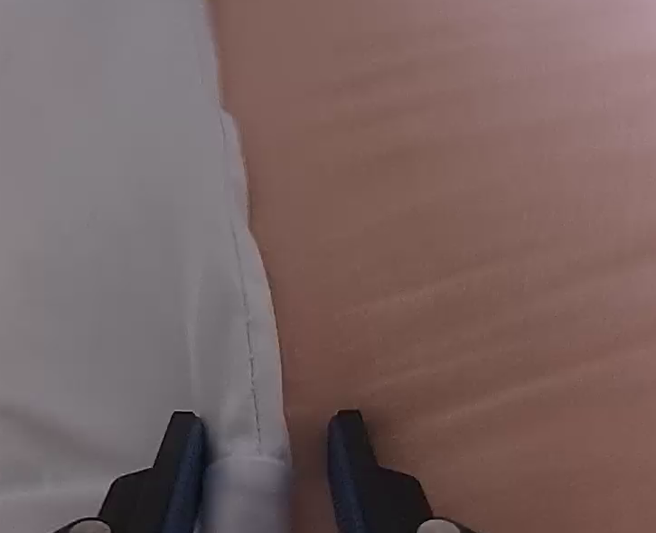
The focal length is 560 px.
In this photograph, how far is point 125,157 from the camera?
0.552 ft

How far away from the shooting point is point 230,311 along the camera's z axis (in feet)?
0.459

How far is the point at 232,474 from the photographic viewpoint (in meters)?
0.111

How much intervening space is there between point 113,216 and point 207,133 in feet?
0.126

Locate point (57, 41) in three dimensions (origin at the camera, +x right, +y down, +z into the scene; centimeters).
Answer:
(-11.1, -9.6, 20.0)

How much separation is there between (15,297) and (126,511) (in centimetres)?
10.7

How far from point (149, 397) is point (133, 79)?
111 millimetres

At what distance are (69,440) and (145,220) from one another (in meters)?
0.067

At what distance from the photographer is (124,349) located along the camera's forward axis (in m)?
0.145

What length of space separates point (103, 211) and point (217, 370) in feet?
0.218

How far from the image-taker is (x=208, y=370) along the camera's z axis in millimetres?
135

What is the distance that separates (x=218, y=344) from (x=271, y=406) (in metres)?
0.022

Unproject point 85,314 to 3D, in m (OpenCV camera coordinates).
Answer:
(-0.070, 0.014, 0.152)

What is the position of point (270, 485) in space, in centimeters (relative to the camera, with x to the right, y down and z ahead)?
(-1.2, 4.7, 11.2)

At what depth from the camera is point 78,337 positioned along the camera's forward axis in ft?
0.490

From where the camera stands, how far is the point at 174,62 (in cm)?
17.9

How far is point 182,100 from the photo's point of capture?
0.563 feet

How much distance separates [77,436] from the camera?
0.449 feet
